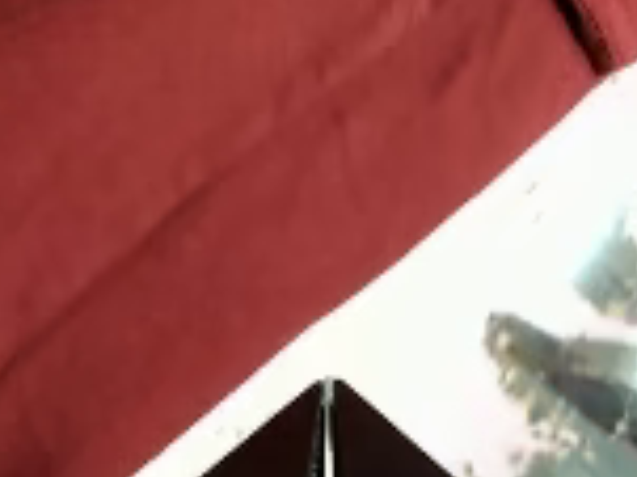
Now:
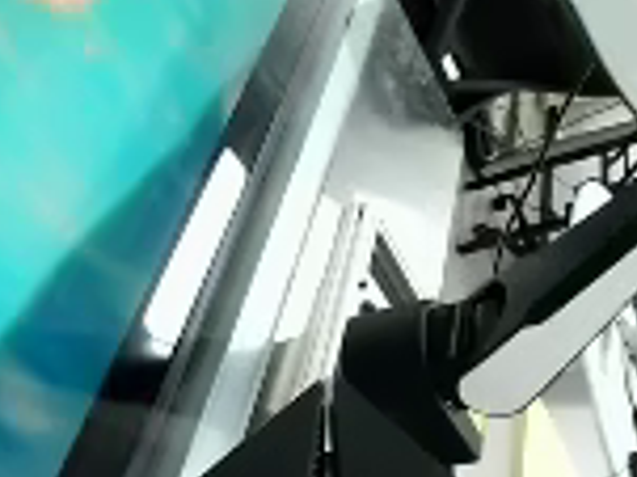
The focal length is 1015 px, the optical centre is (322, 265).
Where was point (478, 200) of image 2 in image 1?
out of view
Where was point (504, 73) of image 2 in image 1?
out of view
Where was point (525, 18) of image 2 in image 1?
out of view
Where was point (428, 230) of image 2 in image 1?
out of view
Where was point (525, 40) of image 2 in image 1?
out of view
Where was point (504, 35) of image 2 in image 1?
out of view
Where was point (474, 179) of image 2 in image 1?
out of view
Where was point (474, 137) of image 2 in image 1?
out of view
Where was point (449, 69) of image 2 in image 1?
out of view
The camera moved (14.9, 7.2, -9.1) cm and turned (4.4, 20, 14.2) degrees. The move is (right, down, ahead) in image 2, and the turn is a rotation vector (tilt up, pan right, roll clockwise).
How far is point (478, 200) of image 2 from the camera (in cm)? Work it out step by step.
Match in image 1: out of view, so can't triangulate
Depth by eye ≈ 382.4 cm
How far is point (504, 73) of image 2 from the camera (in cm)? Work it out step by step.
Match in image 1: out of view, so can't triangulate
Depth by eye ≈ 206.0 cm
